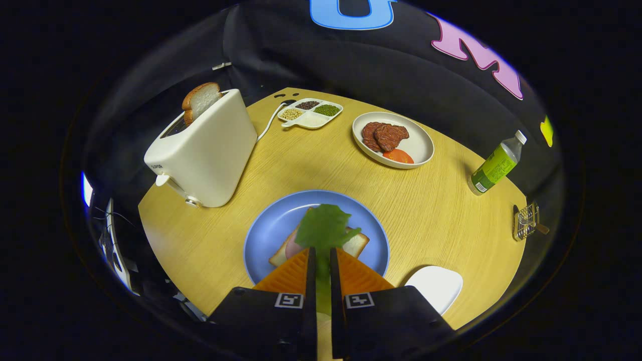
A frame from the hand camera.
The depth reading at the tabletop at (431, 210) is 0.260 metres.
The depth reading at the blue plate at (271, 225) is 0.229 metres.
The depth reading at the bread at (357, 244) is 0.203 metres.
